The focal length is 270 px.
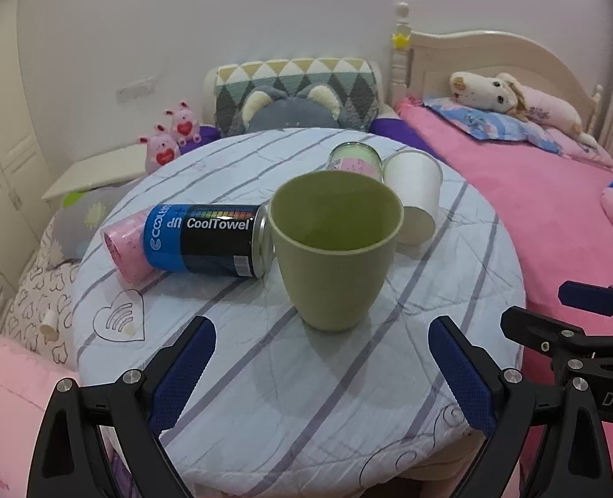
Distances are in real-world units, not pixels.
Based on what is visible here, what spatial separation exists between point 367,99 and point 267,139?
2.252 feet

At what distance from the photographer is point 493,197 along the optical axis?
57.4 centimetres

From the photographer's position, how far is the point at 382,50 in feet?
3.120

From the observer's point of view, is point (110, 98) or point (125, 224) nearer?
point (125, 224)

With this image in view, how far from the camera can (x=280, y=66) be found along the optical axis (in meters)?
0.932

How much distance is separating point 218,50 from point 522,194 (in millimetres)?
1277

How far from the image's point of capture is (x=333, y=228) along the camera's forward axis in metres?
0.198

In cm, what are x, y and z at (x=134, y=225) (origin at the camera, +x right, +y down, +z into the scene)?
(-15.9, -2.0, 21.7)

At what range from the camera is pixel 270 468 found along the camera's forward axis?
0.427ft

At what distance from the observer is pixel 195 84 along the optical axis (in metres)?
1.034

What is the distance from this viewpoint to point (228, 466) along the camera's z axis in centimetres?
12.9

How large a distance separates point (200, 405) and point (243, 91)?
1.060m

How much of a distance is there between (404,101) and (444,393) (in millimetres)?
1247

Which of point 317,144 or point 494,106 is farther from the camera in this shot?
point 494,106

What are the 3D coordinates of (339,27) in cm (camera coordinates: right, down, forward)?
(12.5, -94.0, 88.1)

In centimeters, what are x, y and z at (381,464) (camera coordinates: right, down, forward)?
(4.6, 13.9, 13.0)

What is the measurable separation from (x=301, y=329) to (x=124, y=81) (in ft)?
4.827

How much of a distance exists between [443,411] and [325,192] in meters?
0.174

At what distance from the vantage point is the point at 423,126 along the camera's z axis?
0.901m

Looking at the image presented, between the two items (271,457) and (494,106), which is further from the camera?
(494,106)

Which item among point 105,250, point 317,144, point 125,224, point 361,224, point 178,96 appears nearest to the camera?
point 361,224

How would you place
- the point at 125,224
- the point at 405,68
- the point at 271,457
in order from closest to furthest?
the point at 271,457 → the point at 125,224 → the point at 405,68

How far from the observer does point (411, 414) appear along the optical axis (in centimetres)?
15.0
